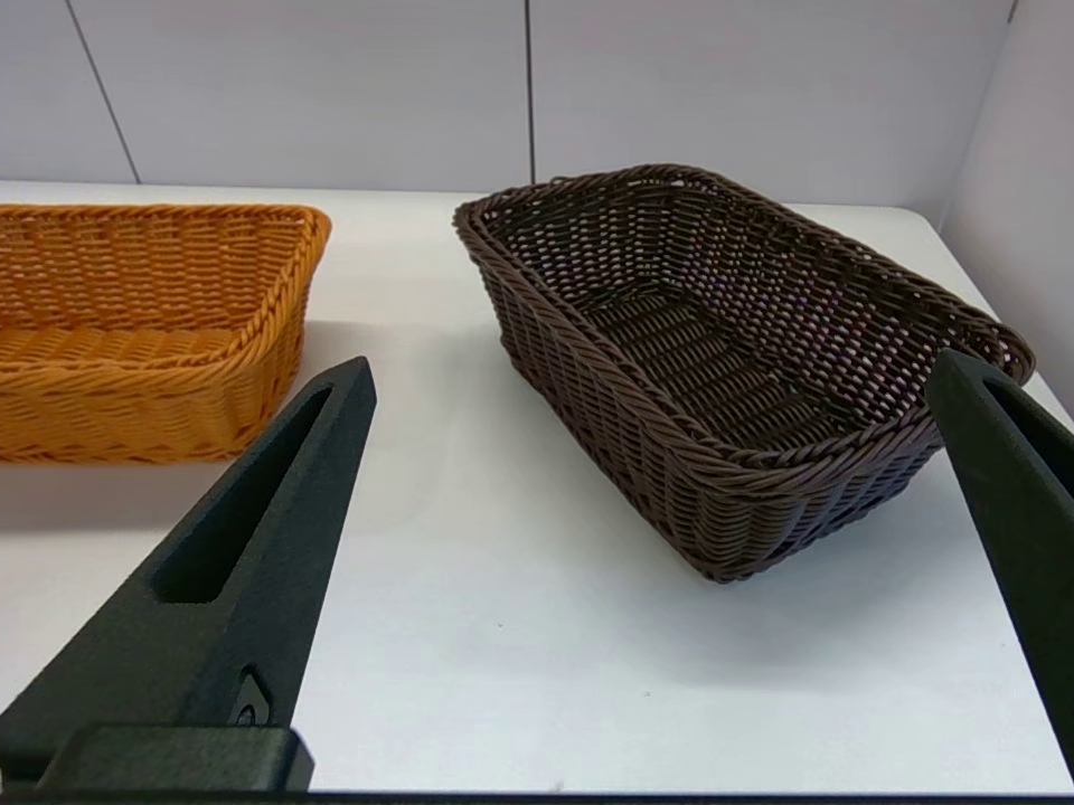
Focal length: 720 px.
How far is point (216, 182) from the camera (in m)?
0.69
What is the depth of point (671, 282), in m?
0.52
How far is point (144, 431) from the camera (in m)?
0.37
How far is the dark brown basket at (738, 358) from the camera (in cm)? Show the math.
Real span ~ 19.1 cm
Opposite edges: (576, 440), (822, 225)
Span in pixels = sqrt((822 - 576)**2 + (440 - 225)**2) = 327 px
Depth = focal length * real span / span in pixels = 720 * 19.1 / 327 = 42.1 cm
